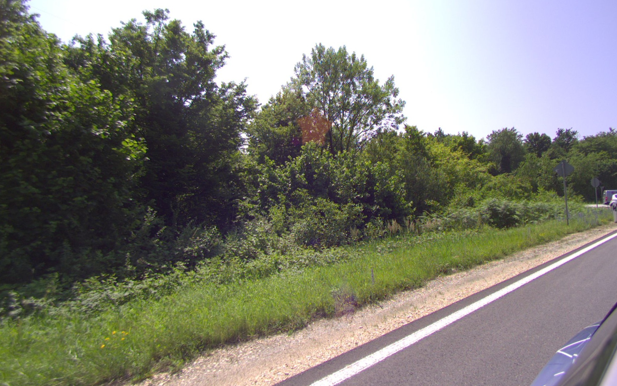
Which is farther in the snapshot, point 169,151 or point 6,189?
point 169,151

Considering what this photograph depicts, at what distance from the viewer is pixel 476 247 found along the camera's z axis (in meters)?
7.75

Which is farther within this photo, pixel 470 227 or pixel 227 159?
pixel 227 159

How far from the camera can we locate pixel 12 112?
259 inches

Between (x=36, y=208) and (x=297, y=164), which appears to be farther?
(x=297, y=164)

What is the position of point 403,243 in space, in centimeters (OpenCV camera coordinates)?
(292, 150, 1018)

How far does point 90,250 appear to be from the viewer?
270 inches

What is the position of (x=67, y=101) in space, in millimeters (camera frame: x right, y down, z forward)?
(-4959, -1816, 6673)

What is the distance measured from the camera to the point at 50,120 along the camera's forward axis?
6.57 metres

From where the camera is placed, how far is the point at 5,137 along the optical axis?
641 centimetres

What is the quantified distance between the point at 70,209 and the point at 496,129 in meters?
79.2

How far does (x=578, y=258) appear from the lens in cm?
745

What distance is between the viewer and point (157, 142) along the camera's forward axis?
1026 centimetres

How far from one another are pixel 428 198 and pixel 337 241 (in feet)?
25.1

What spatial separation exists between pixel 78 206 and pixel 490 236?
1110 cm

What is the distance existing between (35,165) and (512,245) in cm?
1129

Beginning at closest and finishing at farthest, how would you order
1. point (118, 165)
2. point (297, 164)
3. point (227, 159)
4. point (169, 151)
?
1. point (118, 165)
2. point (169, 151)
3. point (297, 164)
4. point (227, 159)

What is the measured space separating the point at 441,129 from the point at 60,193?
72.5 metres

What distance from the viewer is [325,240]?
1080 centimetres

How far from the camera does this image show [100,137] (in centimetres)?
722

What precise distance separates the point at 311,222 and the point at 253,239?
3303 mm

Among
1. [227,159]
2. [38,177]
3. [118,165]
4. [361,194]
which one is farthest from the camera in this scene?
[227,159]

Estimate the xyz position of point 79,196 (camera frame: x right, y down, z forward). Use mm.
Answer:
(-4779, 71, 6788)
